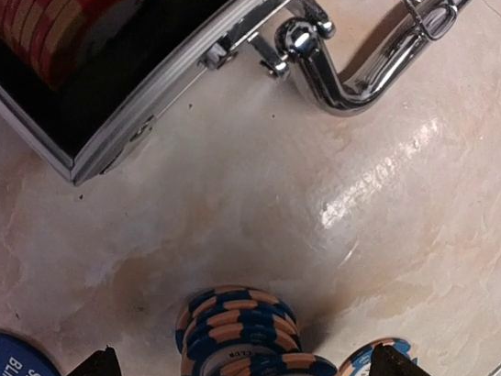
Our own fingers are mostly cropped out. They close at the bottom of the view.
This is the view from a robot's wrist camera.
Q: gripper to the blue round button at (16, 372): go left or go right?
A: left
